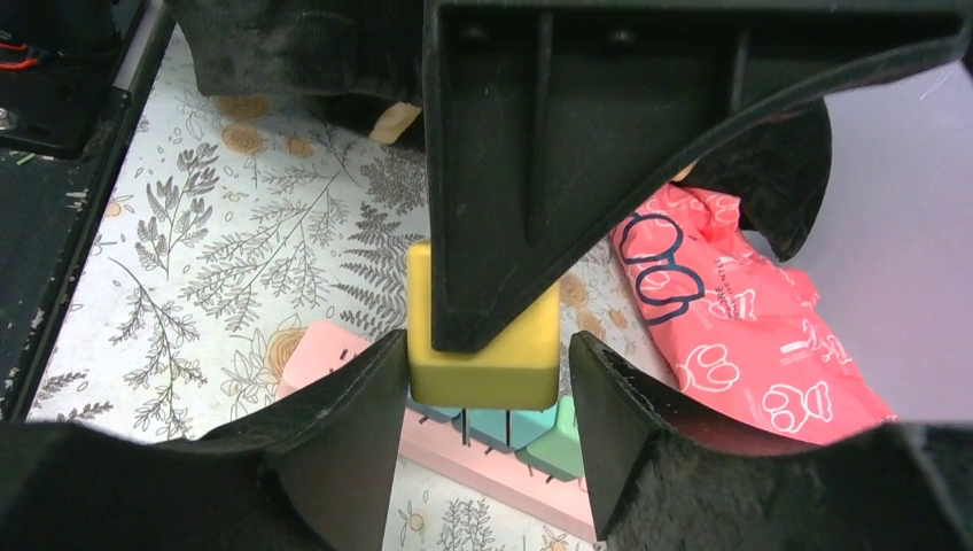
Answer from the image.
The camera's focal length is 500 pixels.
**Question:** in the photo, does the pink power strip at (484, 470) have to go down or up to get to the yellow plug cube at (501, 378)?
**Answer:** Up

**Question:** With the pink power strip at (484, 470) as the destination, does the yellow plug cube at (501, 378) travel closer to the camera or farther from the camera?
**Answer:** Farther

